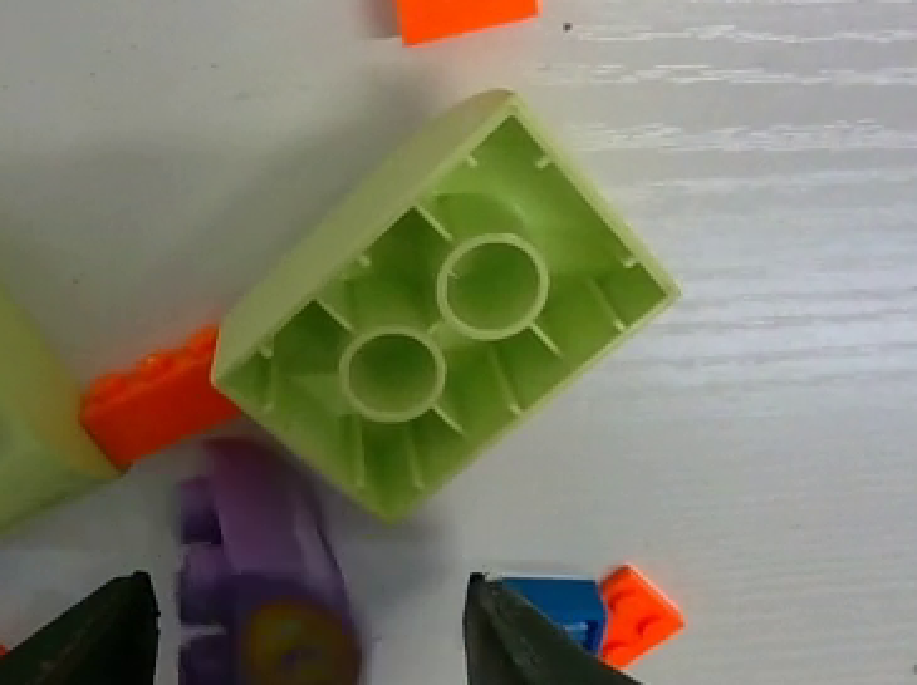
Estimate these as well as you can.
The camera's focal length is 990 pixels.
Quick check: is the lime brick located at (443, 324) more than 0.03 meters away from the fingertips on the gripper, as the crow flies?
yes
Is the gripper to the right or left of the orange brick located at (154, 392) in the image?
right
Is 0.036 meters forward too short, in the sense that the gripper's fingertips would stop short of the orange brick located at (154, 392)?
no
